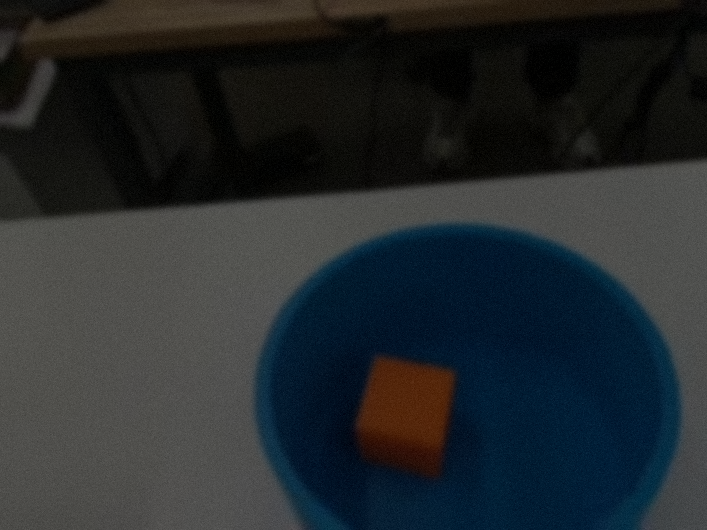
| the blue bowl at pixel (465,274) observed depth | 0.339 meters |
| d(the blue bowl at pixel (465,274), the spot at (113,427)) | 0.222 meters |
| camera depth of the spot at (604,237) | 0.444 meters |
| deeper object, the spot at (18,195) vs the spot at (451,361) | The spot at (18,195) |
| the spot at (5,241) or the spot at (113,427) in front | The spot at (113,427) |
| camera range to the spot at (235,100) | 2.255 meters |
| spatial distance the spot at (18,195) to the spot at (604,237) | 1.346 meters |
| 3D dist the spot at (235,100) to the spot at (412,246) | 2.051 meters |
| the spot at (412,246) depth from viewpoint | 0.325 meters |
